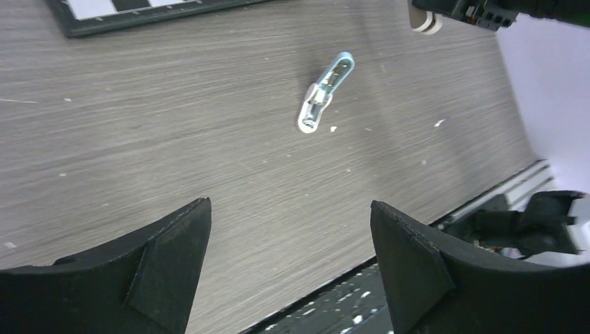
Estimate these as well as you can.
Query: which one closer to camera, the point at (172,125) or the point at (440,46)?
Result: The point at (172,125) is in front.
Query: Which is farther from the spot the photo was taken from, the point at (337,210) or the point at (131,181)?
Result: The point at (337,210) sits farther back.
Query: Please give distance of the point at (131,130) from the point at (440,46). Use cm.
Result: Approximately 54.9 cm.
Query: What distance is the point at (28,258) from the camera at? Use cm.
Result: It's 25.8 cm away.
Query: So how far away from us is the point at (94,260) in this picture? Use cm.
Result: Around 7.3 cm.
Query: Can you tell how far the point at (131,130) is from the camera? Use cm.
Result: Maybe 30.8 cm.
